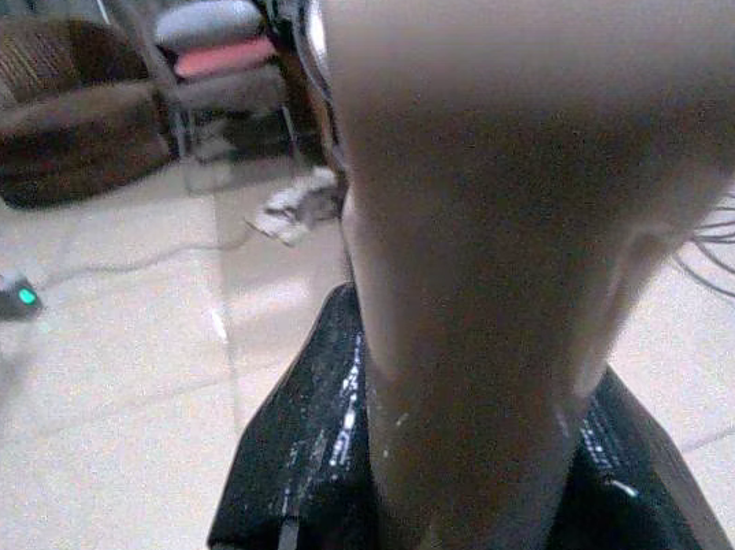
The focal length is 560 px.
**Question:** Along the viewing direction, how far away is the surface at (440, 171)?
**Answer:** 0.057 meters, roughly.

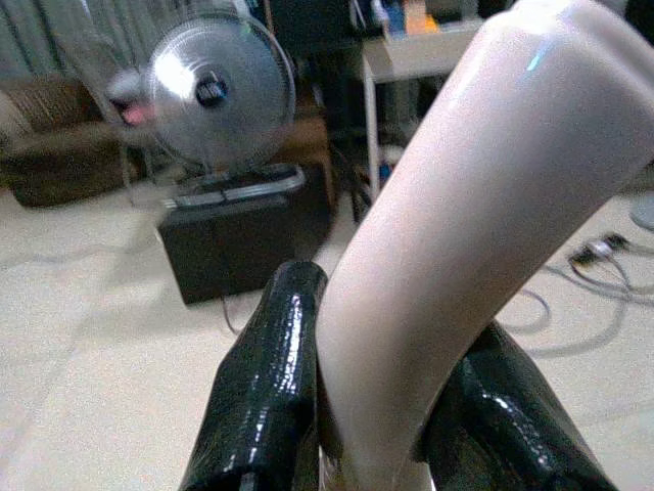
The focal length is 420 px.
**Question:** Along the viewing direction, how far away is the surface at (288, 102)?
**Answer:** 1.084 meters, roughly.

